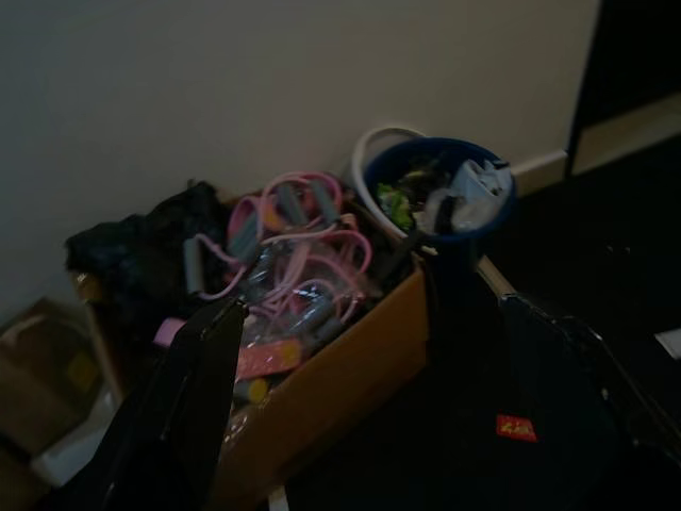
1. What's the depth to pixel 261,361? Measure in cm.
60.2 cm.
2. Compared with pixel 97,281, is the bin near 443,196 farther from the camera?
Yes.
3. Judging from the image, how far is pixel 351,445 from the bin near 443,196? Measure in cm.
About 54.4 cm, straight-line.
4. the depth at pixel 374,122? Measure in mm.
It's about 935 mm away.
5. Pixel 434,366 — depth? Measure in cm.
Pixel 434,366 sits about 96.0 cm away.
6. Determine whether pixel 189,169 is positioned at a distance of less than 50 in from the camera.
Yes.
